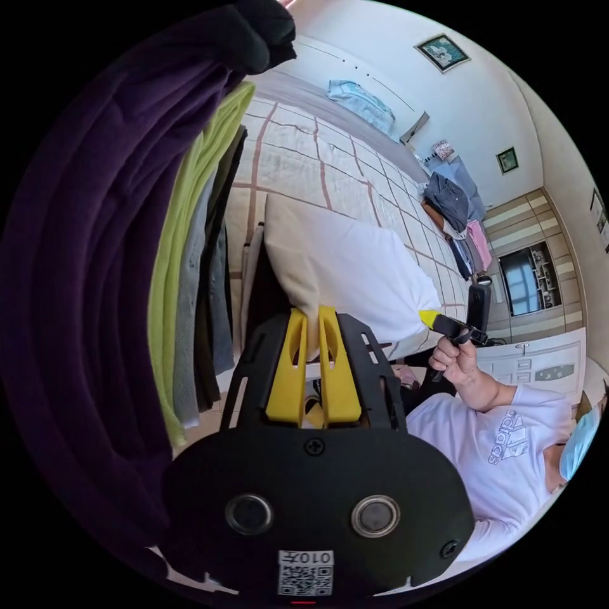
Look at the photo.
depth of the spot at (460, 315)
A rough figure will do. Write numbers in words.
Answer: sixty-five centimetres
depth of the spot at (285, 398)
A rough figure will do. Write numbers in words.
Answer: seven centimetres
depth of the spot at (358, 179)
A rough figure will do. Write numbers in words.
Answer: forty-five centimetres
